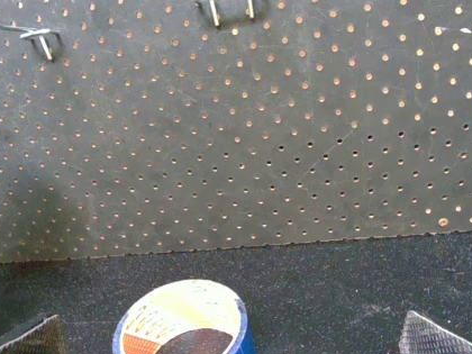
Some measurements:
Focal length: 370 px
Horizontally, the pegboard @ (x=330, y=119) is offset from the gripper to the right.
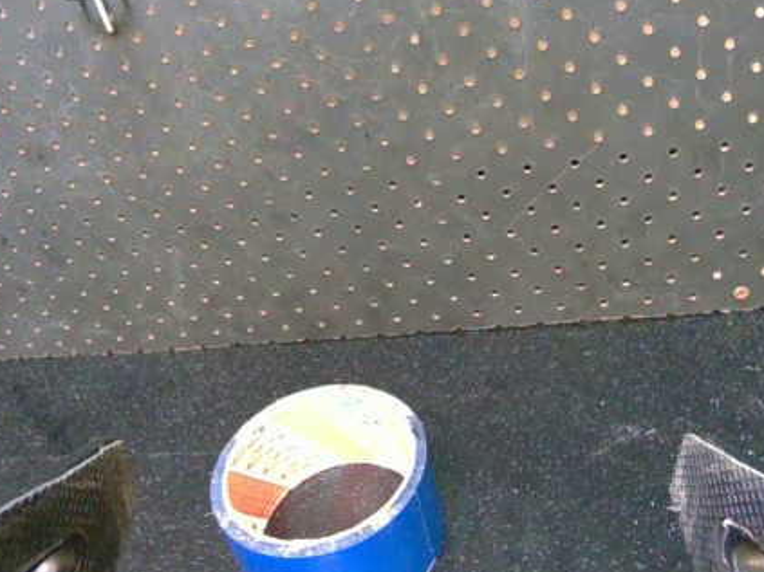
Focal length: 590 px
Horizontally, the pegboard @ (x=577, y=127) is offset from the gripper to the right.
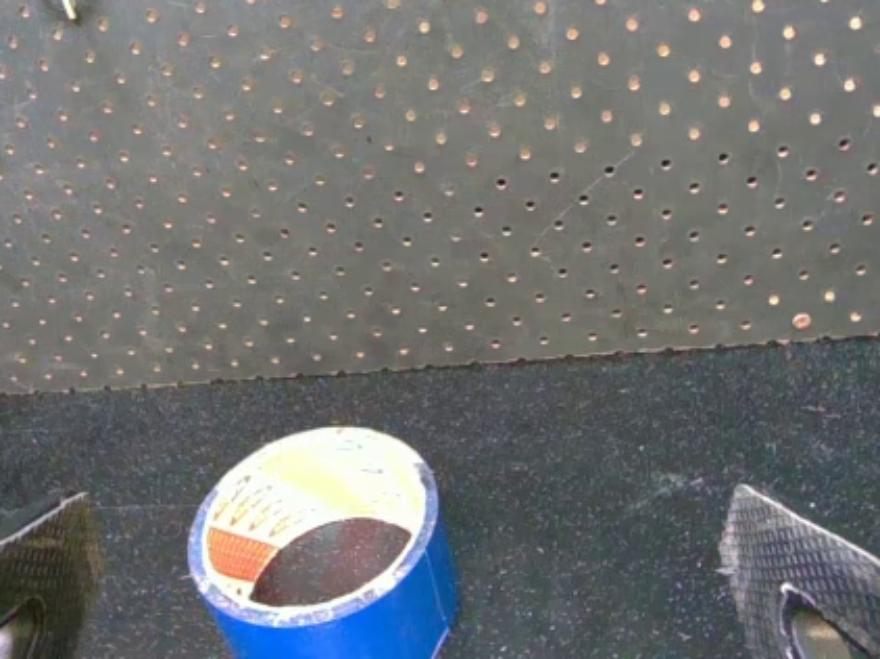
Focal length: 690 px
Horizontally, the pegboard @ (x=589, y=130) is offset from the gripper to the right.
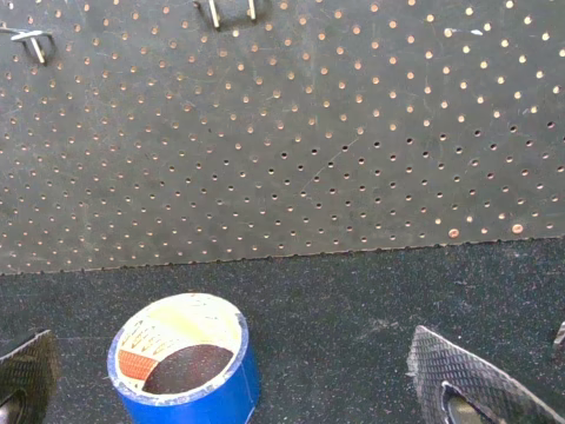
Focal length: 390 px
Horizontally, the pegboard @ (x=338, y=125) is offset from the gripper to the right.
